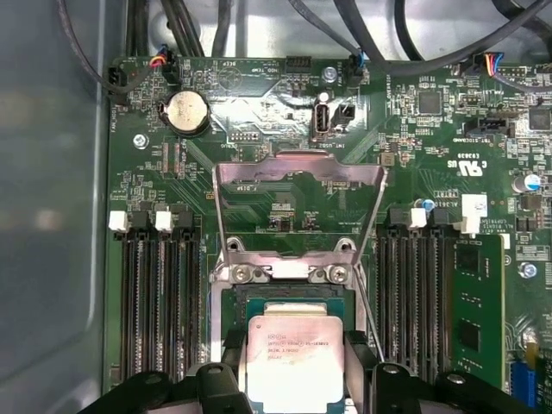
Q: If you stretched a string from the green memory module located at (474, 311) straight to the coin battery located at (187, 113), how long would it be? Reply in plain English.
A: About 6.3 inches, straight-line.
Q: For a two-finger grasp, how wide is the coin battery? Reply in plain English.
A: Best guess: 0.9 inches.
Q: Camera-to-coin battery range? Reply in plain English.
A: The depth is 6.5 inches.
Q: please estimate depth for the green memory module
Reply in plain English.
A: Roughly 5.8 inches.
